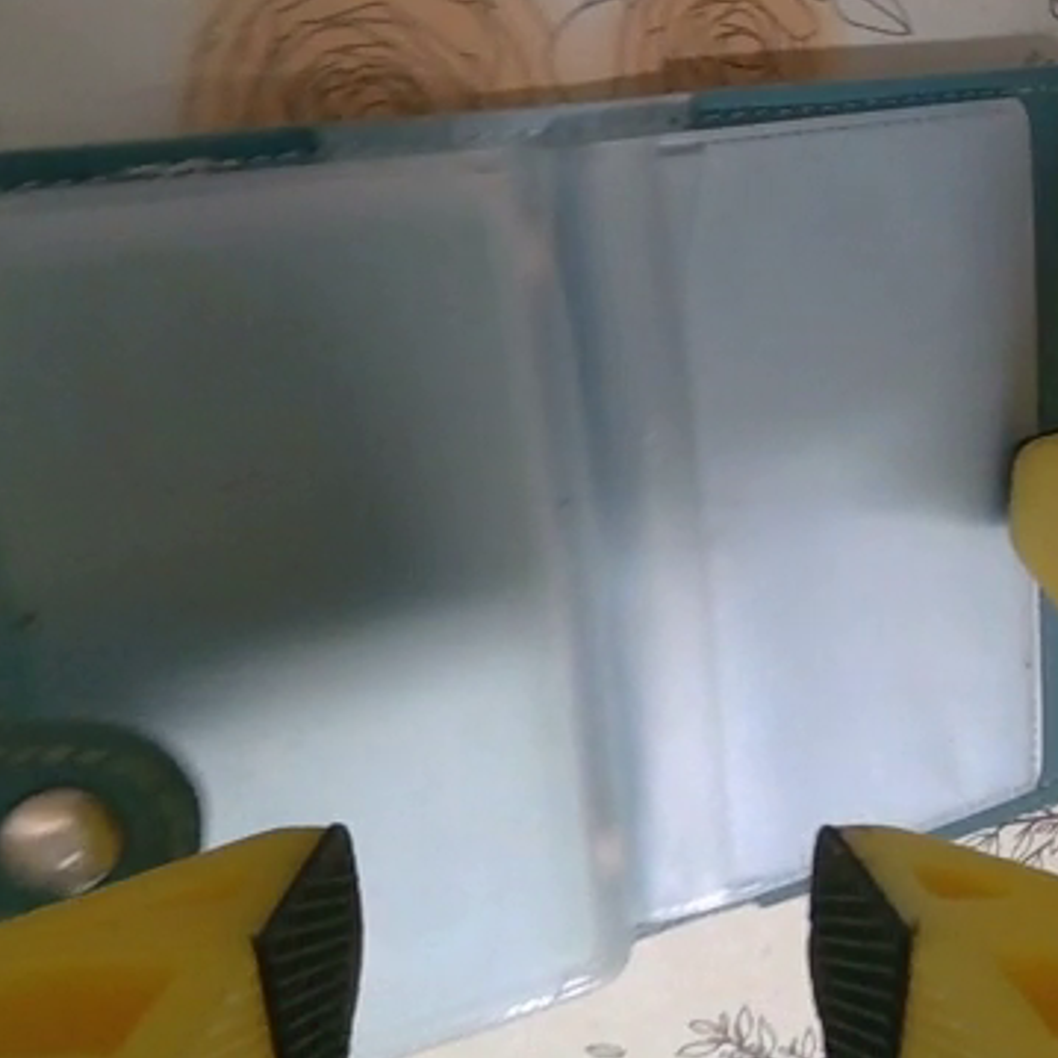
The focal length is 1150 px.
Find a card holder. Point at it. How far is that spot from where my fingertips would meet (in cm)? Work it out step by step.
Where the fingertips would meet: pixel (586, 878), depth: about 9.4 cm
Card holder: pixel (505, 487), depth: about 12.2 cm
Forward = object depth - fingertip depth = 12.2 - 9.4 = 2.8 cm
Right of the fingertips: about -0.8 cm
Down from the fingertips: about -3.1 cm
Total distance = sqrt(forward^2 + right^2 + down^2) = sqrt(2.8^2 + (-0.8)^2 + (-3.1)^2) = 4.3 cm
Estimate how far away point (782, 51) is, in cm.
13.8
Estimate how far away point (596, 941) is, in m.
0.14
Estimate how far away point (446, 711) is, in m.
0.12
